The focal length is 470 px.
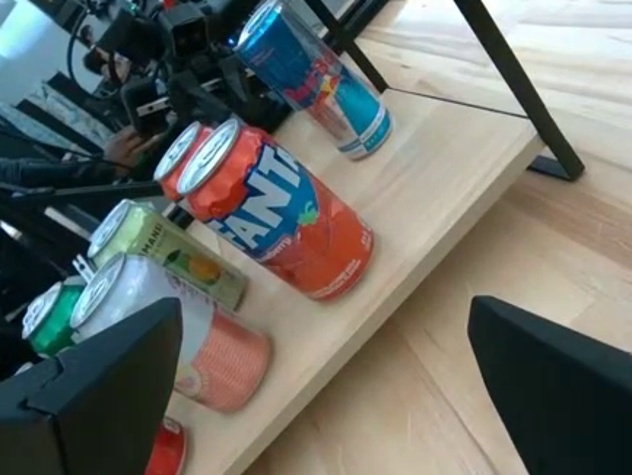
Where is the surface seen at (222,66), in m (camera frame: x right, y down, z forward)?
(-0.106, -0.192, 0.523)

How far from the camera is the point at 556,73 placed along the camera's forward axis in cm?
36.0

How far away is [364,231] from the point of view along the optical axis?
12.23 inches

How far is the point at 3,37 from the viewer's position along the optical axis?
411.5 centimetres

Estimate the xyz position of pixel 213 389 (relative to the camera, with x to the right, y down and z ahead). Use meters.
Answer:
(-0.066, 0.098, 0.302)

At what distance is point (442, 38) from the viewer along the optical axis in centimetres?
52.2

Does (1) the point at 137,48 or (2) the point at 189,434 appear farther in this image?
(1) the point at 137,48

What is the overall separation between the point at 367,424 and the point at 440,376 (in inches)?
2.19

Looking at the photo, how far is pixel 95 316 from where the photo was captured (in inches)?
10.35

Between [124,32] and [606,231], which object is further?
[124,32]

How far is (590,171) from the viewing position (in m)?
0.290

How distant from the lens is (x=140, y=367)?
0.268 feet

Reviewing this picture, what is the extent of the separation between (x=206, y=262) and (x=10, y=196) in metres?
0.472

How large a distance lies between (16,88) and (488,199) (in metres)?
5.175

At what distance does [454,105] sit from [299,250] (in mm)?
166

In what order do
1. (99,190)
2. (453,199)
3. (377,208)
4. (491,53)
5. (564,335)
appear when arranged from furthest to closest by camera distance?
(99,190) → (377,208) → (453,199) → (491,53) → (564,335)

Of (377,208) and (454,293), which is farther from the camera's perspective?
(377,208)

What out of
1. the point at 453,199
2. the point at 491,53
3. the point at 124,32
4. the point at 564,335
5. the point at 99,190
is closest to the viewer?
the point at 564,335

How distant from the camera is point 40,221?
0.705 metres

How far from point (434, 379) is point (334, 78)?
0.225 metres

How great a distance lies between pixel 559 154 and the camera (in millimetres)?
285

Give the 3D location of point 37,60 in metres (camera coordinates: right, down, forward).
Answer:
(-2.649, -1.678, 4.290)

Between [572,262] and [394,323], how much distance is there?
11.6 cm
